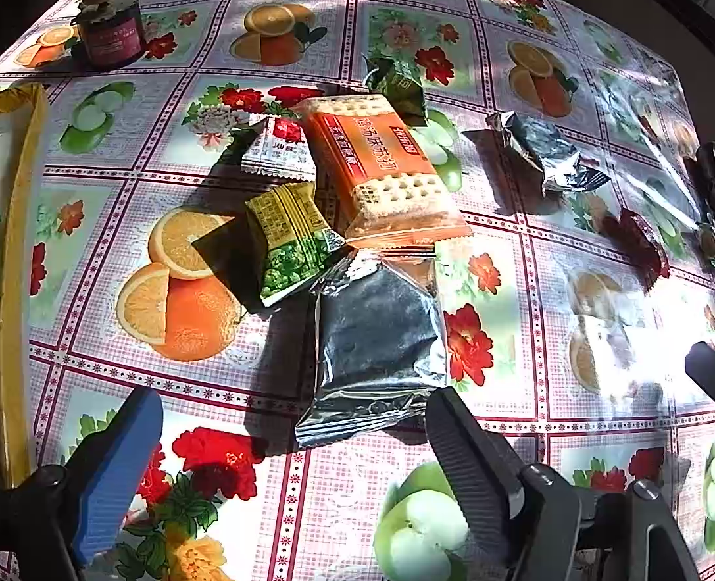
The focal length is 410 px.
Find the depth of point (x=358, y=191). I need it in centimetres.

19.9 centimetres

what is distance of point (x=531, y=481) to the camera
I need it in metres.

0.076 metres

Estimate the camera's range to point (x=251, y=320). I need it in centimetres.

18.7 centimetres

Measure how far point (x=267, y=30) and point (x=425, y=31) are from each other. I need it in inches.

5.7 inches

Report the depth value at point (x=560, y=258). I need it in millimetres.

239 millimetres

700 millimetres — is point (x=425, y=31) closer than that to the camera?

yes

